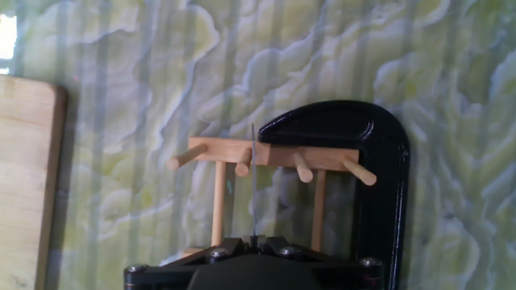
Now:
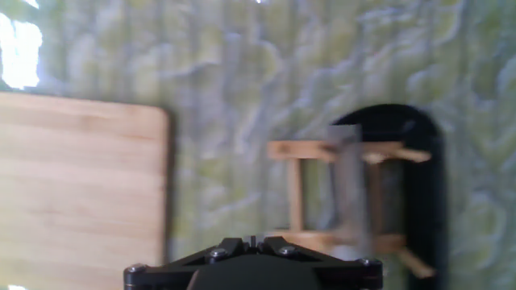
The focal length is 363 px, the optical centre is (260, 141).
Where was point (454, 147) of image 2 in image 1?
[427, 161]
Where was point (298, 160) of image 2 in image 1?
[225, 164]
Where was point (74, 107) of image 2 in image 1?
out of view
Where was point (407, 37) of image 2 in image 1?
[380, 14]
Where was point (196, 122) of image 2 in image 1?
[98, 104]
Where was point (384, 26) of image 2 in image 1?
[353, 0]
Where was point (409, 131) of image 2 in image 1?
[371, 137]
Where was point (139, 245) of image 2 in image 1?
[17, 257]
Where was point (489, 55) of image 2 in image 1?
[484, 46]
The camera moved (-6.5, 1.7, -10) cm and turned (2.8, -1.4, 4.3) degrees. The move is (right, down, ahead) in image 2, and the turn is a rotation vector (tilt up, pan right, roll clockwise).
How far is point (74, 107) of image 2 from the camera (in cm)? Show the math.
Match in image 1: out of view, so can't triangulate
Depth by eye: about 43.5 cm
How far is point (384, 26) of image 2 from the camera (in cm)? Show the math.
Match in image 1: (353, 0)
Lens distortion: small
Without the rotation = (353, 0) rotated by (-2.8, 1.4, -4.3) degrees = (351, 12)
Shift in x = 351 - 384 = -33 px
Pixels from centre = 351 - 260 = 91 px
Depth = (focal length * move right - pixels from centre * move ahead) / shift = (363 * (-6.5) - 91 * (-10)) / (-33) = (-2359.5 - (-910)) / (-33) = -1449.5 / (-33) = 43.9 cm
